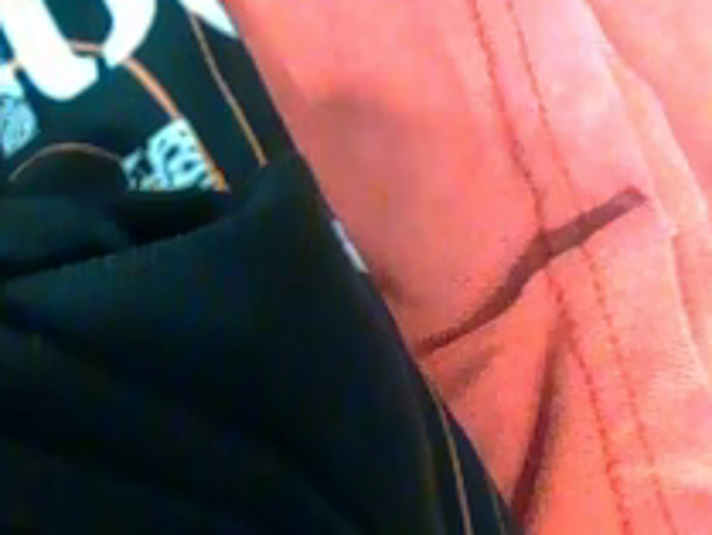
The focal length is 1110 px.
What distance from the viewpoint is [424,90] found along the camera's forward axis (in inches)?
7.28

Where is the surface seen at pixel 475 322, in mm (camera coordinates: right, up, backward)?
(18, -9, -170)

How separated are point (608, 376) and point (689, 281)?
0.021 meters

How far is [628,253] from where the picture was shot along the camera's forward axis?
176 mm

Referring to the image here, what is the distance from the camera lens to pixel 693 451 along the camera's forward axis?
0.164 meters

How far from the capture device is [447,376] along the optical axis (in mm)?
166

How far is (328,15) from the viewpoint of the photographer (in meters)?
0.189

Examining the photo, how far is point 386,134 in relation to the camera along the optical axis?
0.181m

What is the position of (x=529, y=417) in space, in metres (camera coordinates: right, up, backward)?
(0.025, -0.023, -0.165)

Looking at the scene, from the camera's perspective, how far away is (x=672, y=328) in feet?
0.563

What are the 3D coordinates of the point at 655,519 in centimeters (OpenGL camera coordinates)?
(4.3, -3.7, -16.0)

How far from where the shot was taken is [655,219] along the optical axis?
0.179 metres

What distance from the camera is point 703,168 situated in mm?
184
